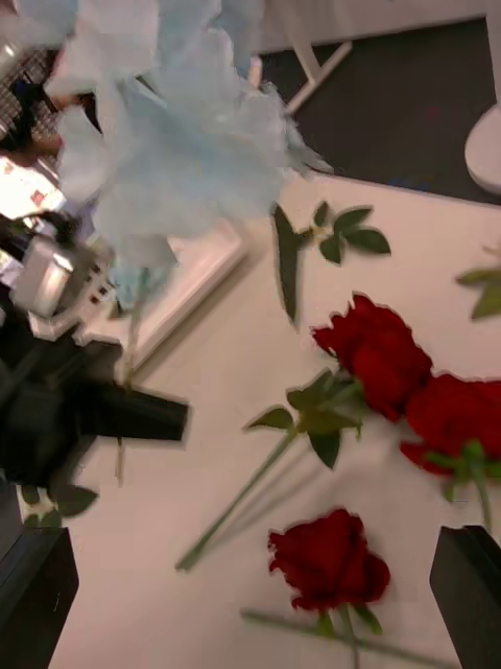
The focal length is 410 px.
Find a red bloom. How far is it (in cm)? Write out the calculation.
Pixel: (446, 414)
Edges: (450, 375), (450, 457)
Size in the image = 457 - 375 = 82 px
Real size ≈ 6.0 cm
Distance from the camera = focal length × real size / size in the image = 410 × 6.0 / 82 = 30.0 cm
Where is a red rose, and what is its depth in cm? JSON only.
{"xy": [333, 560], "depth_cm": 30.2}
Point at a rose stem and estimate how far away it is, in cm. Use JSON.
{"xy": [251, 617], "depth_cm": 36.8}
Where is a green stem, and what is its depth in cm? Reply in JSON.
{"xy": [188, 560], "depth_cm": 43.3}
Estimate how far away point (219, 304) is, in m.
0.64
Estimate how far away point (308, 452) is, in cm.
42.3
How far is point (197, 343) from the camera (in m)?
0.62
